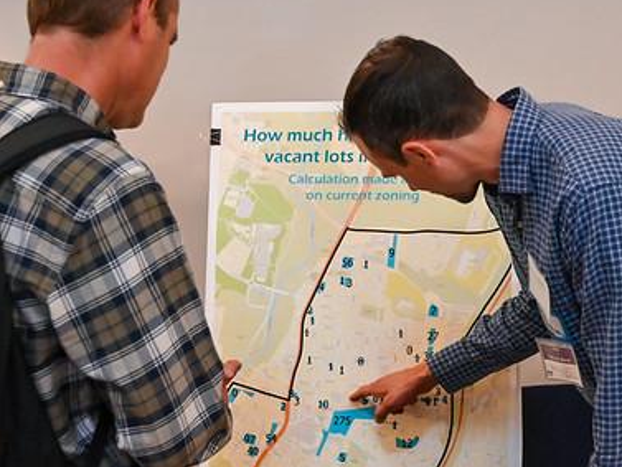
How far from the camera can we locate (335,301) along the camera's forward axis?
8.12 feet

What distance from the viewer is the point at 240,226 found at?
2561 millimetres

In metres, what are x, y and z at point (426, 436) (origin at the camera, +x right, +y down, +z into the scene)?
(0.23, 0.41, 2.36)

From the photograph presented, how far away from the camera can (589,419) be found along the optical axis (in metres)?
2.48

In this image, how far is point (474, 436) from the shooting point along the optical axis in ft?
7.68

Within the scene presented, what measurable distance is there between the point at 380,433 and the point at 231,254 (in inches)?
20.0

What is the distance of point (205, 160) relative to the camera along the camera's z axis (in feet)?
10.4

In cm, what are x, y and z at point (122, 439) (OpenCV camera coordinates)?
(-23, 25, 143)

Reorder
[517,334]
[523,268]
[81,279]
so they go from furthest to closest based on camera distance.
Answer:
[517,334] > [523,268] > [81,279]

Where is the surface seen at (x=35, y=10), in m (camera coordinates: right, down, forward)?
(-0.36, -0.29, 1.56)

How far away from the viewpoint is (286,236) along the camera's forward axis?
8.31ft

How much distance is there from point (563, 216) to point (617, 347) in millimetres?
176

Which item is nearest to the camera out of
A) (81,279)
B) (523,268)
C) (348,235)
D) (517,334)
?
(81,279)

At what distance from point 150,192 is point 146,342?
0.18m

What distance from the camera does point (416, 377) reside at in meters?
2.29

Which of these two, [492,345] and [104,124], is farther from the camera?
[492,345]

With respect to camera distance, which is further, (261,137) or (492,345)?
(261,137)

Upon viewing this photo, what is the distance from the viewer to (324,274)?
249 cm

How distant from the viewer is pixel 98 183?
137 cm

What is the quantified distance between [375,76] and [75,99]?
0.40 m

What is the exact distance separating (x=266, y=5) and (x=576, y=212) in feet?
5.88

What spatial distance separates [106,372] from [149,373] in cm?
5

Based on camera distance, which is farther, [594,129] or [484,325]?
[484,325]
